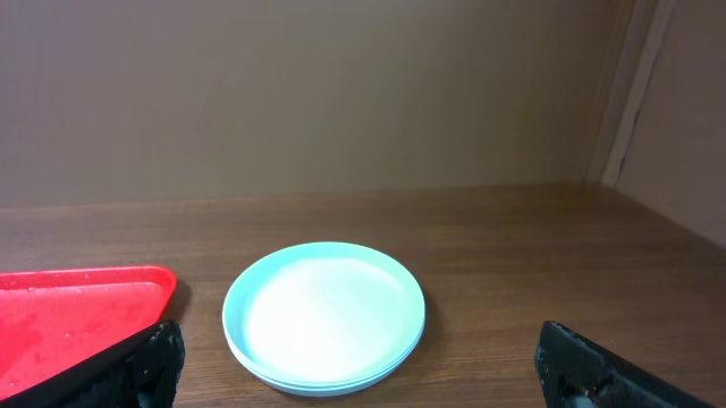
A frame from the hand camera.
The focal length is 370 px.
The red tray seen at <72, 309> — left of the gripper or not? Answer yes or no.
Yes.
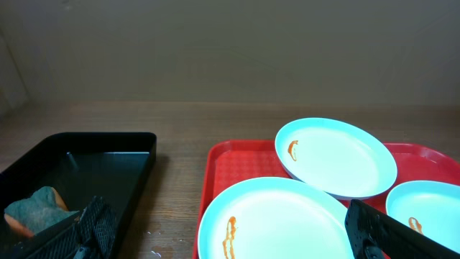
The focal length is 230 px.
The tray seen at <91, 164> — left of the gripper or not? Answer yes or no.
Yes.
